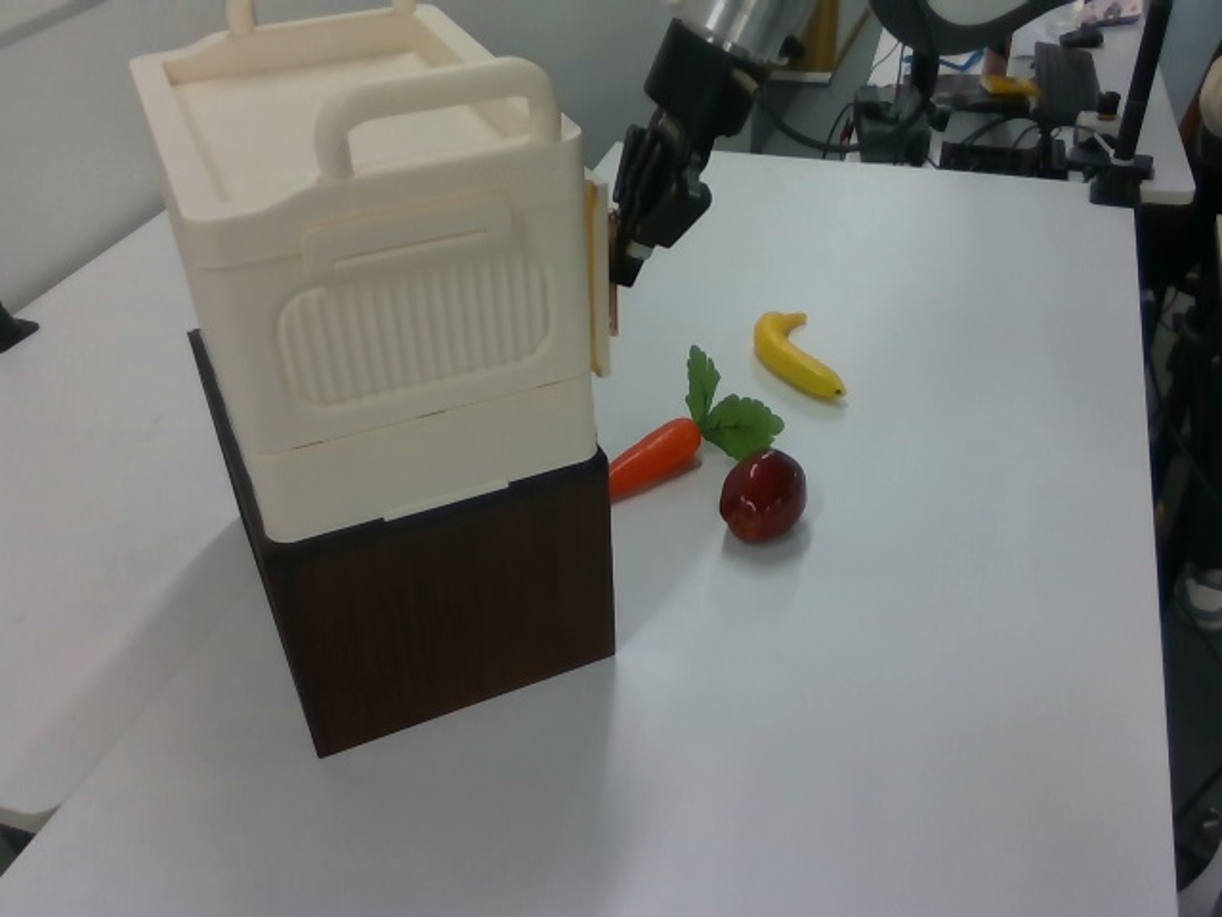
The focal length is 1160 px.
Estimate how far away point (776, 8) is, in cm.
72.7
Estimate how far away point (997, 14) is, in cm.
65.3
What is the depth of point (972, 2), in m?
0.644
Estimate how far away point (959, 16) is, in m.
0.650
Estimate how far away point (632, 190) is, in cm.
83.1
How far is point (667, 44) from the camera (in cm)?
77.0
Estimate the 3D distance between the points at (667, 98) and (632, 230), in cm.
9.5
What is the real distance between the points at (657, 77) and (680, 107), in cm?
2.9
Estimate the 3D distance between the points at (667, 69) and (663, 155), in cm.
5.6
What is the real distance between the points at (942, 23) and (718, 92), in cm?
15.5
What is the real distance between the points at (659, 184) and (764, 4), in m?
0.135
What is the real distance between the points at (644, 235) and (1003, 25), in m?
0.261
